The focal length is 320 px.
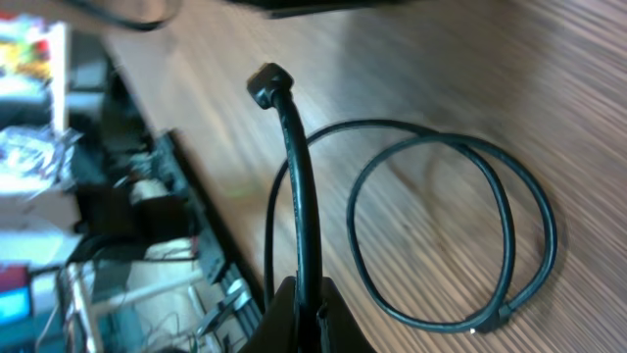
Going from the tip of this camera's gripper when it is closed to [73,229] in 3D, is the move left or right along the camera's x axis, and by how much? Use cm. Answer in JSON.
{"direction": "left", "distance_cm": 23.0}

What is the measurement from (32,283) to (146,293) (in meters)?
0.48

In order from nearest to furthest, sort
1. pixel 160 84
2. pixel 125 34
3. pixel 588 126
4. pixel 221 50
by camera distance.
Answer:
pixel 588 126, pixel 221 50, pixel 160 84, pixel 125 34

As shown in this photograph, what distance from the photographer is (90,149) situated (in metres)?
2.09

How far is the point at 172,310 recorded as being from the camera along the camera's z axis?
2.19 m

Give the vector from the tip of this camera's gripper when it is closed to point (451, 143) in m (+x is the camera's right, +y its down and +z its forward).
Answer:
(0.090, -0.055, 0.107)

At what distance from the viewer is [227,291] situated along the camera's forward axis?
1.250 ft

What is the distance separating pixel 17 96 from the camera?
1761mm

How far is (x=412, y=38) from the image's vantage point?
0.21 m

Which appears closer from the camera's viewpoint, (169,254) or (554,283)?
(554,283)

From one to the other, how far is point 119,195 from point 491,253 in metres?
0.38

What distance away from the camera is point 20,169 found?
2034mm

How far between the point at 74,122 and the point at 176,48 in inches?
80.13

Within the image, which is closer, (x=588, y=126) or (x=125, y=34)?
(x=588, y=126)

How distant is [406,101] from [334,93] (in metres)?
0.07

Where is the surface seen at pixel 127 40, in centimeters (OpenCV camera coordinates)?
(-35.4, -26.1, 60.9)

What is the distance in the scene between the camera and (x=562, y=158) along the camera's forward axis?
0.17 metres

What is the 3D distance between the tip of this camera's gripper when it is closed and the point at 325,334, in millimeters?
34

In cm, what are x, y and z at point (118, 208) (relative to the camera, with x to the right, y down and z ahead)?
(-21.7, 3.7, 35.6)

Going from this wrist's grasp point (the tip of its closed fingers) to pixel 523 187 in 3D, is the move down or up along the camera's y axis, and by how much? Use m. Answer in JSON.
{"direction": "up", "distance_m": 0.028}

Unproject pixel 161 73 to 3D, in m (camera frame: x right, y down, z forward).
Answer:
(-0.243, -0.167, 0.515)

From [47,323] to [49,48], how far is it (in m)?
1.43

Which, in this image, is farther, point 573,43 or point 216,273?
point 216,273

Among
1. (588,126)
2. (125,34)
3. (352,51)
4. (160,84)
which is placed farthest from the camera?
(125,34)

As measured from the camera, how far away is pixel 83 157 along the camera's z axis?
2.08 meters

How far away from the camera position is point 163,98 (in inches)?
20.52

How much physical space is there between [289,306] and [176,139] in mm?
475
